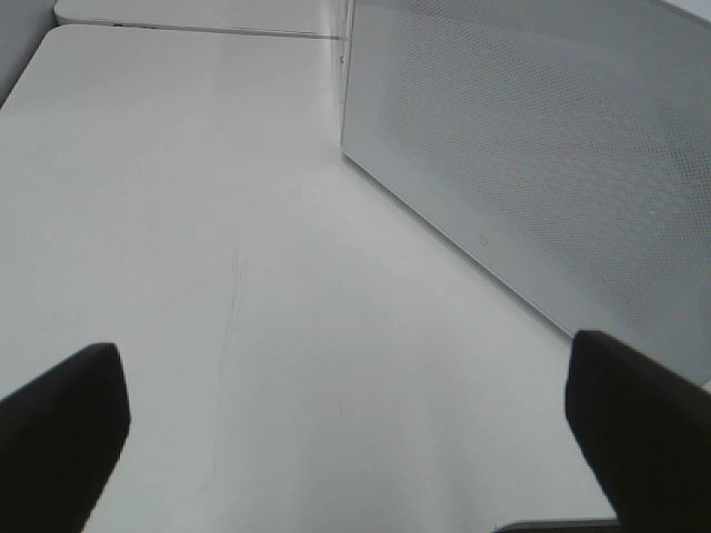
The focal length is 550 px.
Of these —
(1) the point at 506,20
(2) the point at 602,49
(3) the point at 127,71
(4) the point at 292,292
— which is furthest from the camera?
(3) the point at 127,71

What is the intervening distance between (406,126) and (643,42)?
202 mm

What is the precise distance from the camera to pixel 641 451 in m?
0.097

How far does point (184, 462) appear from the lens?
13.67 inches

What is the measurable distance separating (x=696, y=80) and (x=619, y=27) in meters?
0.048

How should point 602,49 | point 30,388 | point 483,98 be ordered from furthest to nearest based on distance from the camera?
point 483,98
point 602,49
point 30,388

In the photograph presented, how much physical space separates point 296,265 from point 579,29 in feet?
0.879

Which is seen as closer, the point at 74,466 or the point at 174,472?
the point at 74,466

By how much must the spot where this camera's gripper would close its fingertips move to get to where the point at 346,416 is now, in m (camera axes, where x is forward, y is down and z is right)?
(0.252, 0.087, -0.005)

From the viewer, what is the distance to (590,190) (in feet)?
1.142

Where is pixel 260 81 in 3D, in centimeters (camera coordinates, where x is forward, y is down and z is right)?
(63.3, -18.5, -10.7)

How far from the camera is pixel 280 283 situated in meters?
0.445

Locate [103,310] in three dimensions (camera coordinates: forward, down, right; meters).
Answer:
(0.418, 0.052, -0.189)

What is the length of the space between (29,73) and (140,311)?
1.215 ft

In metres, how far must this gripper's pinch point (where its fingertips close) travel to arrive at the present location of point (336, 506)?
0.250

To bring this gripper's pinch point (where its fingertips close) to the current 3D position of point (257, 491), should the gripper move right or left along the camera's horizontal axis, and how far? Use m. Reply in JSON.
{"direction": "left", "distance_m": 0.059}

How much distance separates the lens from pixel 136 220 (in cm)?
48.1

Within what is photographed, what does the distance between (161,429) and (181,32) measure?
51.7 cm

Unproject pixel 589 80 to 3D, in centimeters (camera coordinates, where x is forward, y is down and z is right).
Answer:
(31.7, -9.3, 13.5)

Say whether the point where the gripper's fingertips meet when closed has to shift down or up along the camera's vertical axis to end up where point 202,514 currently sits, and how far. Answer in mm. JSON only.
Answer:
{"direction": "down", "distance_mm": 130}

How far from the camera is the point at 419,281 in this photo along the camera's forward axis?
17.88 inches

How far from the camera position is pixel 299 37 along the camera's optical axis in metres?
0.703

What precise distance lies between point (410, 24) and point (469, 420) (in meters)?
0.286

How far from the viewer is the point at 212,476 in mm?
343

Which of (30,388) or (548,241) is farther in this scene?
(548,241)

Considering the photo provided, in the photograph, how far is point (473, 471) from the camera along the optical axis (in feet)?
1.162
